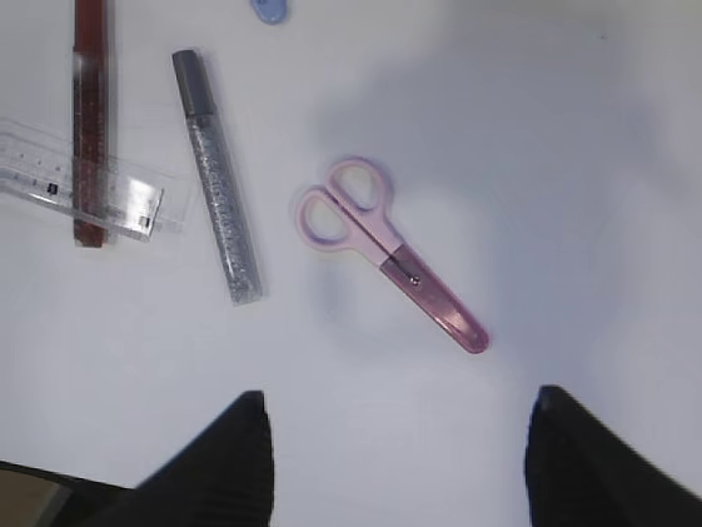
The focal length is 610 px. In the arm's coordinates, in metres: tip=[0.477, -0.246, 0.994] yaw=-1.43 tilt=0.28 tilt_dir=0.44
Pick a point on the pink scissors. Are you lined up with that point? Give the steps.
Pink scissors: pixel (389, 253)
Spot straight below the gripper: (422, 264)
Offset right in the picture ≈ -0.016 m
Offset up in the picture ≈ 0.006 m
Picture right, in the arm's axes = (cos(yaw), sin(yaw)) = (cos(-1.43), sin(-1.43)) = (0.140, -0.990)
Picture up, in the arm's axes = (-sin(yaw), cos(yaw)) = (0.990, 0.140)
Move = offset right × picture right + offset up × picture up = -0.016 × (0.140, -0.990) + 0.006 × (0.990, 0.140) = (0.004, 0.017) m
Target = tip + move = (0.477, -0.246) + (0.004, 0.017) = (0.481, -0.229) m
Length of the move = √(0.004² + 0.017²) = 0.017 m
Lined up (within 0.02 m)? 0.017 < 0.02, so yes
